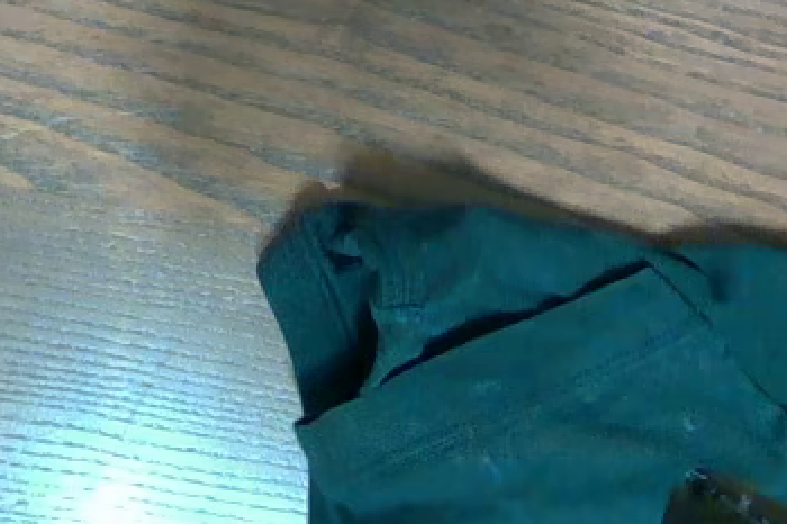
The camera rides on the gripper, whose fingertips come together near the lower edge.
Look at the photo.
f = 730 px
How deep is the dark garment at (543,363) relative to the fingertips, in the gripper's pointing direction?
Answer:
12.0 centimeters
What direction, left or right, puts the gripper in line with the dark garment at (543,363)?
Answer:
Right
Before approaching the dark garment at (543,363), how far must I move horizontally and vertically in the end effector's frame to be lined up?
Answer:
Right by 6.8 centimeters / down by 6.0 centimeters
